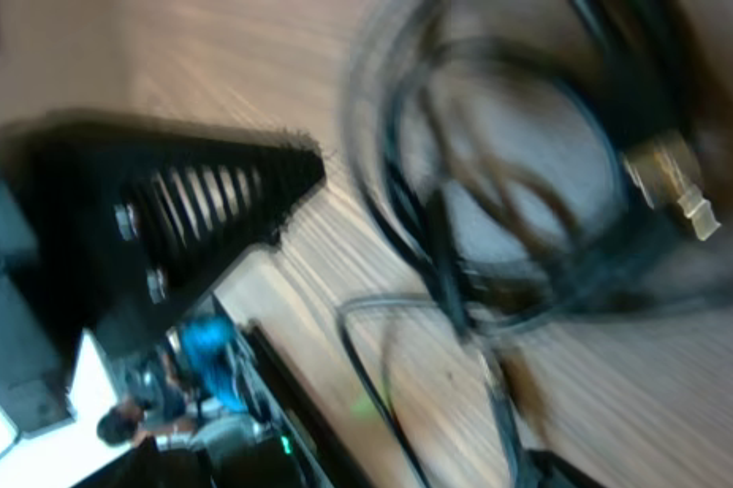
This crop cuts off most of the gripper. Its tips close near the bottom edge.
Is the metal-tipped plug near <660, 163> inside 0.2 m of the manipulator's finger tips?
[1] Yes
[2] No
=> [1]
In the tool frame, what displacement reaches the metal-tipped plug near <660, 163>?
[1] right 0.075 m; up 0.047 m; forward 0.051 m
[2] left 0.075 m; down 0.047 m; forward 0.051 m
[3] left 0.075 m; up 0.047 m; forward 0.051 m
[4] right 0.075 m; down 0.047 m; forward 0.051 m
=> [1]
